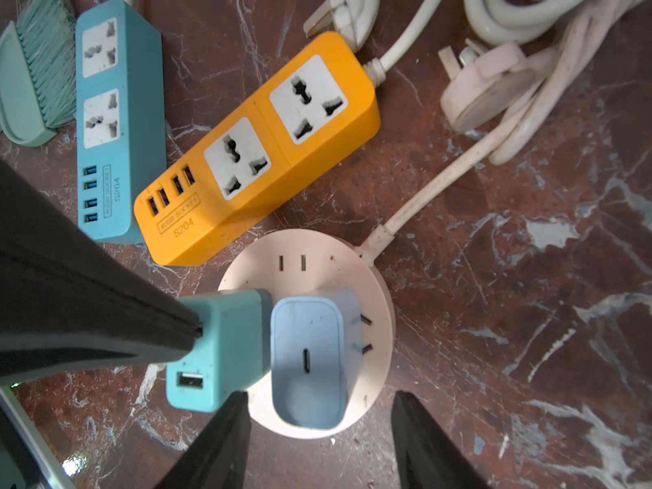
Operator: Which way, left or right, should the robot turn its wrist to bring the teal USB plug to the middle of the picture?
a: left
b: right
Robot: a
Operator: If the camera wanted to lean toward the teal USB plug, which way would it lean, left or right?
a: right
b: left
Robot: b
